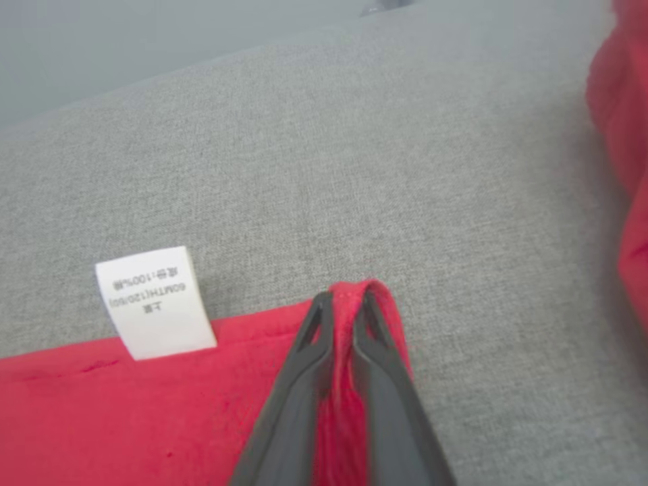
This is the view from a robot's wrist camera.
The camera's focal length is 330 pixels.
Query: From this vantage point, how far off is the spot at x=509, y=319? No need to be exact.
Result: around 0.09 m
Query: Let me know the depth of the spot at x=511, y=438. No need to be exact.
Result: around 0.08 m
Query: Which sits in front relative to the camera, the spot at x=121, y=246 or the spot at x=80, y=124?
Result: the spot at x=121, y=246
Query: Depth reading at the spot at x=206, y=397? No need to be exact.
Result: around 0.10 m
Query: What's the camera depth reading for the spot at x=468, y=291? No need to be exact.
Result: around 0.10 m
